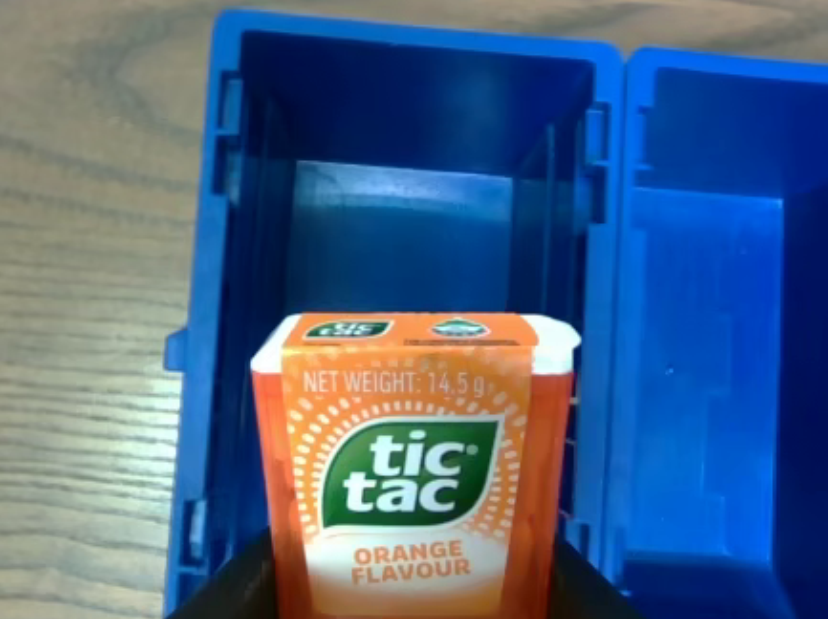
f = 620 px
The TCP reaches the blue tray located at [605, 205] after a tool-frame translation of 43 mm right, 38 mm up and 76 mm forward.
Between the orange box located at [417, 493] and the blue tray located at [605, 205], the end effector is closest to the orange box.
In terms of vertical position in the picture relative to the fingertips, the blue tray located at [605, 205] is further up.
